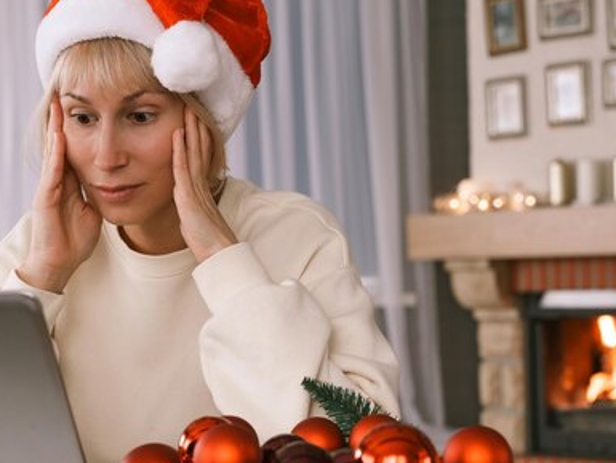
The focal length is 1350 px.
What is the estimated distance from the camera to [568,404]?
4388 millimetres

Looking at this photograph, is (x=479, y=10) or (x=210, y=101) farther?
(x=479, y=10)

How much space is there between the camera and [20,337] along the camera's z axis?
0.79 m

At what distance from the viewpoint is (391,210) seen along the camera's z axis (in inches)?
200

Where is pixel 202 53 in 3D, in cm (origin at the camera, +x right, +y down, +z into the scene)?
(-11, -19, 145)

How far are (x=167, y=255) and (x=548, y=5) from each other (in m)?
3.10

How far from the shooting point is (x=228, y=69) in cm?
157

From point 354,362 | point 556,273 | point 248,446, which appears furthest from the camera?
point 556,273

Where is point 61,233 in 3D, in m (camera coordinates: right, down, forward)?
(-0.28, 0.00, 1.51)

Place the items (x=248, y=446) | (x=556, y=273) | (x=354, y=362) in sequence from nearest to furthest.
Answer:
(x=248, y=446)
(x=354, y=362)
(x=556, y=273)

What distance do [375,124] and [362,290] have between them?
3.56 metres

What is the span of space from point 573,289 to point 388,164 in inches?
41.2

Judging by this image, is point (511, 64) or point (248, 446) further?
point (511, 64)

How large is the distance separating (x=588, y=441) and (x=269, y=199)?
2.83 meters

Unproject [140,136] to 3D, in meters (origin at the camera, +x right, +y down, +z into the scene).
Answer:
(-0.19, -0.10, 1.49)

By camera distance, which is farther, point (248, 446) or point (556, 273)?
point (556, 273)

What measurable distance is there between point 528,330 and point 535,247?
330 millimetres

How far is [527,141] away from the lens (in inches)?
177

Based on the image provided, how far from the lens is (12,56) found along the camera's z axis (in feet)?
16.3

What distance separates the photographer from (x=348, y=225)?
5082 millimetres

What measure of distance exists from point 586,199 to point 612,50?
1.61ft

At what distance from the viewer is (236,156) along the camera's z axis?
5.02 metres

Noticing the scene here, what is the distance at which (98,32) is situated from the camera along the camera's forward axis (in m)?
1.49
